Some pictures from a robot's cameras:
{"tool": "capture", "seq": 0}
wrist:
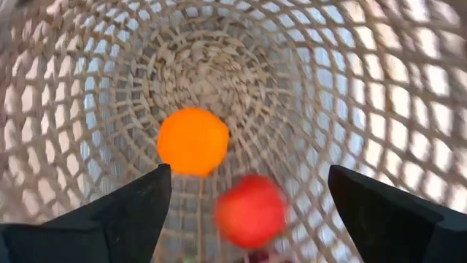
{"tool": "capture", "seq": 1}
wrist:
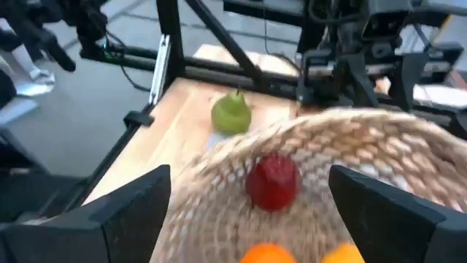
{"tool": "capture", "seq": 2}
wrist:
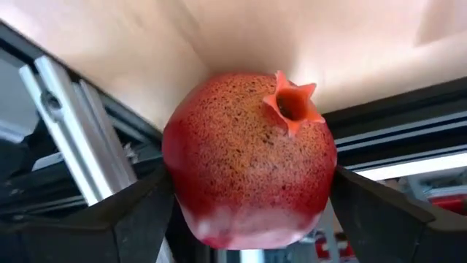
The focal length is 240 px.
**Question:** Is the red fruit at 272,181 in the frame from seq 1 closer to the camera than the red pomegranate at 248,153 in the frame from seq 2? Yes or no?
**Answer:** No.

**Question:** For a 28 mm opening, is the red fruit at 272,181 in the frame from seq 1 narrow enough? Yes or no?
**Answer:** No.

